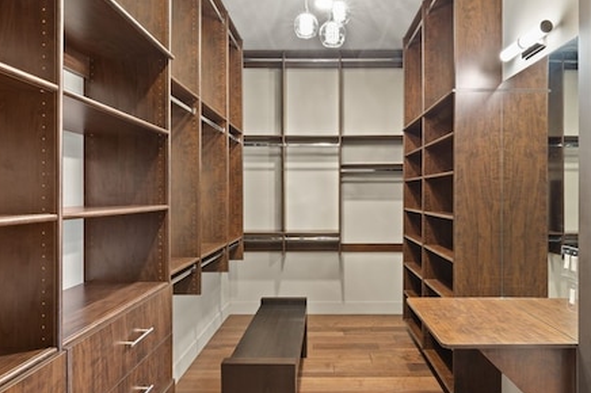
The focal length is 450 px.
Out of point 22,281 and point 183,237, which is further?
point 183,237

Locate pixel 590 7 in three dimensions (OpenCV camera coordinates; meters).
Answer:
(1.15, -0.73, 1.71)

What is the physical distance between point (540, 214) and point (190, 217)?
2.10 meters

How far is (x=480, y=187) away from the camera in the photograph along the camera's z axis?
2859 mm

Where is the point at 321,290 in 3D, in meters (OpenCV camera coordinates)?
(0.31, 1.08, 5.18)

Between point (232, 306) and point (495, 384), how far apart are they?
3.14 metres

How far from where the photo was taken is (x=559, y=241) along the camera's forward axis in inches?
82.5

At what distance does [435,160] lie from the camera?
3.86m

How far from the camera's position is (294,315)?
359cm

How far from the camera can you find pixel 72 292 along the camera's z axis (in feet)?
6.58

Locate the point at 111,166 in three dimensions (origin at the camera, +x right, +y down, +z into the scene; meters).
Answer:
(-0.86, -0.14, 2.21)

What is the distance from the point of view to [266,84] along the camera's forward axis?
522 centimetres

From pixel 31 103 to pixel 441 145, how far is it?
10.2 feet

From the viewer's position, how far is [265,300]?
4.00 metres

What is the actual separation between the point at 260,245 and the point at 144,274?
300cm

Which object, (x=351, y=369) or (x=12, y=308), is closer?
(x=12, y=308)

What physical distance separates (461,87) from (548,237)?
1.16m

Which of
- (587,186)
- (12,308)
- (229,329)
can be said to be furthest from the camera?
(229,329)

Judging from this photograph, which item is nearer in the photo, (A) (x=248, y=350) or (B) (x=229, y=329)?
(A) (x=248, y=350)

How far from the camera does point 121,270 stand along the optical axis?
7.20ft

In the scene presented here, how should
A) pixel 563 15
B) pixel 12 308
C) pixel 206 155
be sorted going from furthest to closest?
pixel 206 155 > pixel 563 15 > pixel 12 308

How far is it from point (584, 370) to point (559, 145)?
101 centimetres

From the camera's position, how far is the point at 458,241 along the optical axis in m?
2.88
